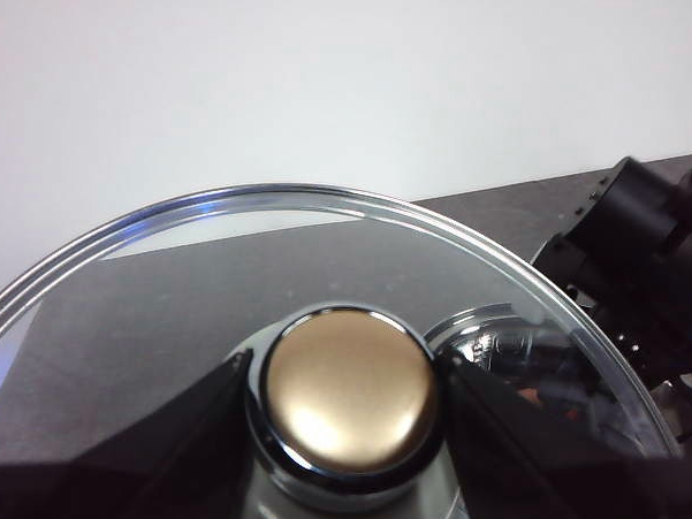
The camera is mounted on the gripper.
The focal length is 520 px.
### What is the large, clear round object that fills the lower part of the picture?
A glass lid

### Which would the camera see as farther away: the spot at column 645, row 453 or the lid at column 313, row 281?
The lid at column 313, row 281

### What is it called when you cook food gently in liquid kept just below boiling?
Simmering

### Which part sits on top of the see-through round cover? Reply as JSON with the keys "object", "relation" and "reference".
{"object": "knob", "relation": "on", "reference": "glass lid"}

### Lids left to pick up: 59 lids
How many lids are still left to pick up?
59 lids

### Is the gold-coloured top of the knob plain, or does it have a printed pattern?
Plain, no printed pattern

